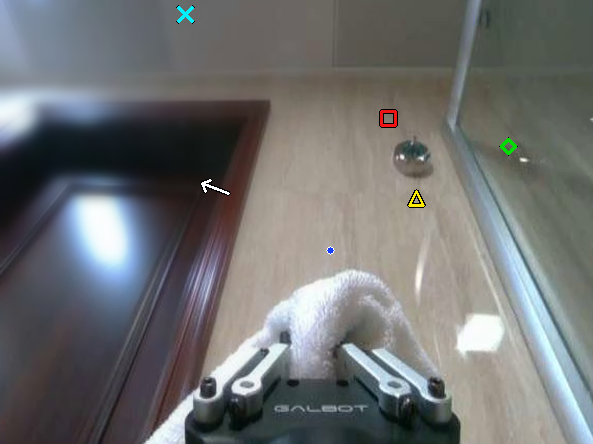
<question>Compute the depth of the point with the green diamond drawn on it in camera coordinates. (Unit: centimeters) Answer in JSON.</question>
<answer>{"answer_cm": 73.2}</answer>
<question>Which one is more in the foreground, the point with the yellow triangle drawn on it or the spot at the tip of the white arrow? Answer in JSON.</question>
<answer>{"answer": "point with the yellow triangle drawn on it"}</answer>
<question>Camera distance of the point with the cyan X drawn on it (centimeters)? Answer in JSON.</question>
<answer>{"answer_cm": 119.1}</answer>
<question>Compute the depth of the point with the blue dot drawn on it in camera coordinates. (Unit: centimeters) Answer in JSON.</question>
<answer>{"answer_cm": 67.7}</answer>
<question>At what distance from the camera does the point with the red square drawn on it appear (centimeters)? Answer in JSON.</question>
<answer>{"answer_cm": 102.5}</answer>
